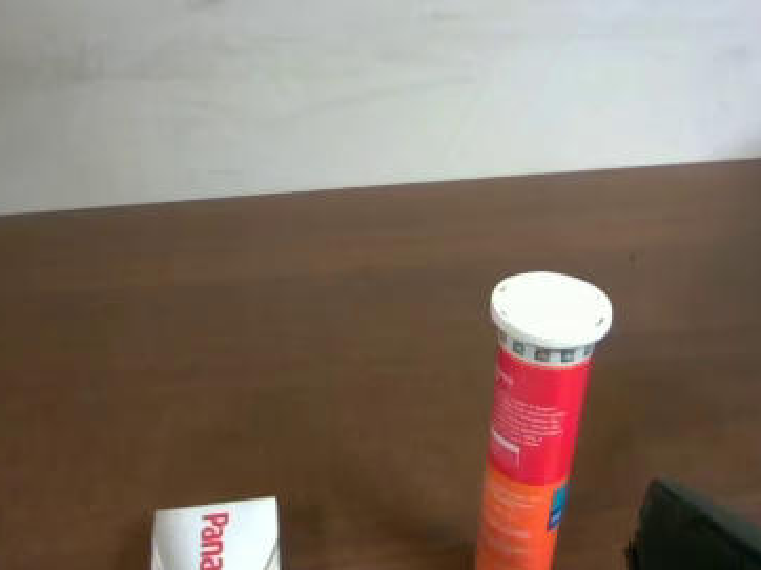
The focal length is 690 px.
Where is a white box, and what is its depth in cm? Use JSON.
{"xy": [213, 541], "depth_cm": 26.2}
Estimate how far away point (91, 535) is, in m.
0.30
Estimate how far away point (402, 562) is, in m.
0.28
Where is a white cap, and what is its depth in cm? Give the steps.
Position in the image: (549, 308)
Endpoints: (490, 310), (610, 310)
Apparent span = 610 - 490 = 120 px
True span ≈ 3.5 cm
Depth = focal length × true span / apparent span = 690 × 3.5 / 120 = 20.1 cm
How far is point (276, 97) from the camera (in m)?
0.58
